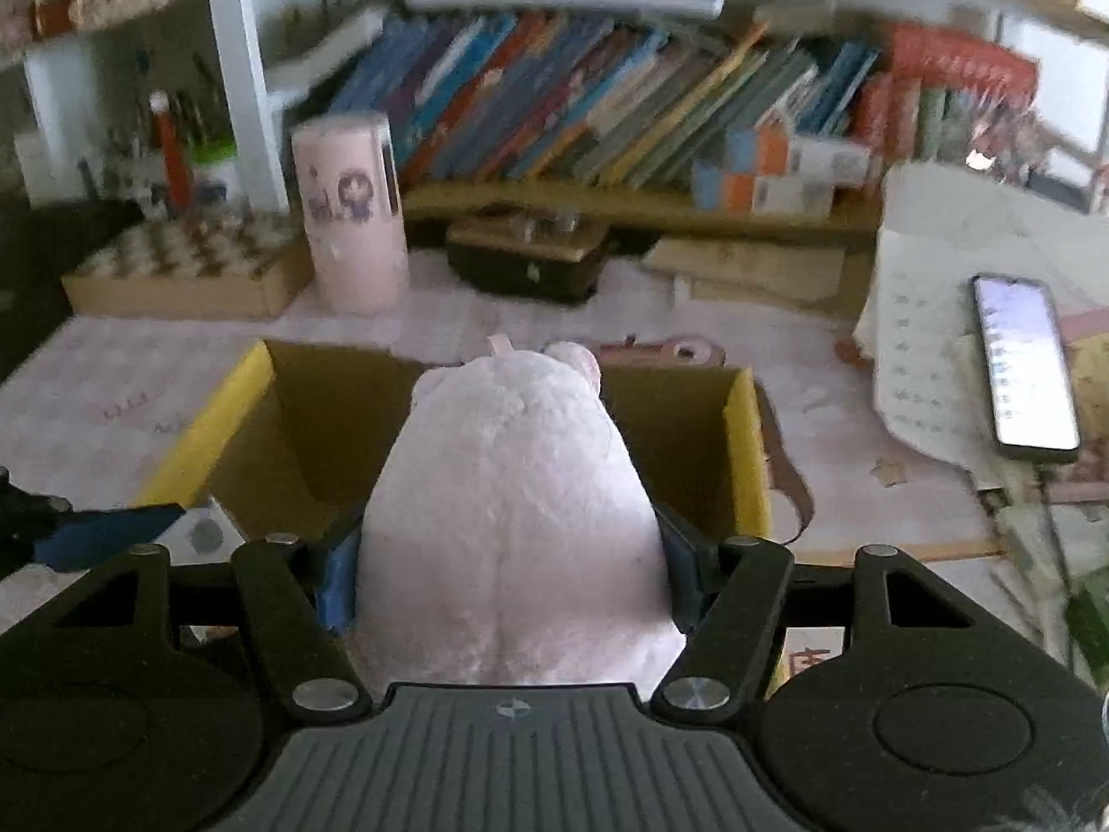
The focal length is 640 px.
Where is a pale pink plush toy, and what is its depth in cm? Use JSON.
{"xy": [511, 556], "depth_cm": 10.2}
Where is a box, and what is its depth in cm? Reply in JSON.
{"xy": [295, 434], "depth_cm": 33.6}
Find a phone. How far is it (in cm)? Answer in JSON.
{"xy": [1018, 323], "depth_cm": 36.0}
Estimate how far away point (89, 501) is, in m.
0.368
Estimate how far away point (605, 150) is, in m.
0.643
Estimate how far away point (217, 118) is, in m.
0.768
